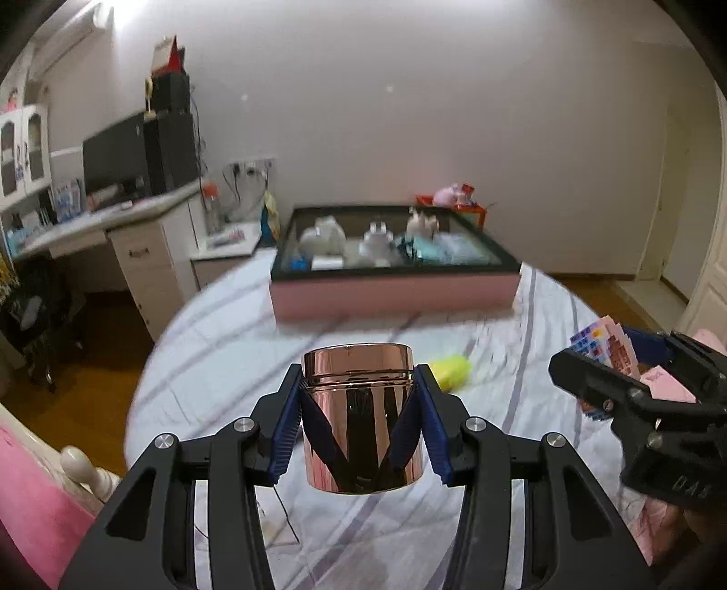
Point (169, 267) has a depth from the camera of 91.4cm.
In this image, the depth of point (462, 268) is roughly 27.2cm.
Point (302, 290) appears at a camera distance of 26.7cm.
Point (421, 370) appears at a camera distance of 10.5cm.
